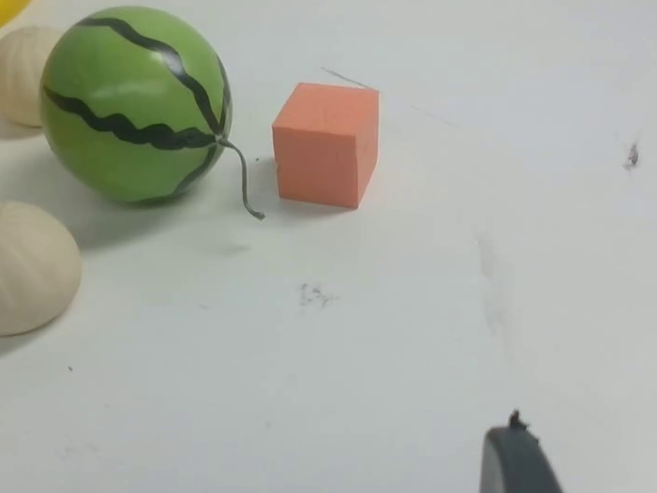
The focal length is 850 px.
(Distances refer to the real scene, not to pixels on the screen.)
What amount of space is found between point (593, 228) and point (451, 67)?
129 mm

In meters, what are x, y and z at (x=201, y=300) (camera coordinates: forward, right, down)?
(0.313, -0.047, 0.020)

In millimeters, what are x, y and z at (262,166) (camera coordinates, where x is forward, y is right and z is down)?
(372, -29, -35)

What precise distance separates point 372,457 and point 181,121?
144 millimetres

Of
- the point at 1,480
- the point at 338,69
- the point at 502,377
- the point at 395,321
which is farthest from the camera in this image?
the point at 338,69

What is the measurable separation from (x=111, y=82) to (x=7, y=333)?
99mm

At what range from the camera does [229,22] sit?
475 millimetres

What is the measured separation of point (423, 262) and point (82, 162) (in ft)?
0.446

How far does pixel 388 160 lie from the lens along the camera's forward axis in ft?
1.215

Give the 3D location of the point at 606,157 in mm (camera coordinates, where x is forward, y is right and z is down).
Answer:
(362, 114, -36)

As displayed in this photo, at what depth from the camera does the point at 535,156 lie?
0.365 metres

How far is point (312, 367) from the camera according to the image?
28.6 cm

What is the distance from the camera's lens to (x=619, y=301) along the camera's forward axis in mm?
302

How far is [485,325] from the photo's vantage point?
29.7 cm

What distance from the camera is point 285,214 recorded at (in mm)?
348

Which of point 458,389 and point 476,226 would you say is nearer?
point 458,389

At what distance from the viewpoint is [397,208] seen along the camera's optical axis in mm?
346

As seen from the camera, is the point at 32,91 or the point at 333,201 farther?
the point at 32,91

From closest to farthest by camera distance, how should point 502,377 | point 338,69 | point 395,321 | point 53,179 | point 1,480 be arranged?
1. point 1,480
2. point 502,377
3. point 395,321
4. point 53,179
5. point 338,69

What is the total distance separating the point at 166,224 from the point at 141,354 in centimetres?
7.1

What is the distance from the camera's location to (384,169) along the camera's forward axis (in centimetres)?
36.6

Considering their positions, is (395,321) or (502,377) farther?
(395,321)

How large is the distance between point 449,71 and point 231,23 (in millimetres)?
129
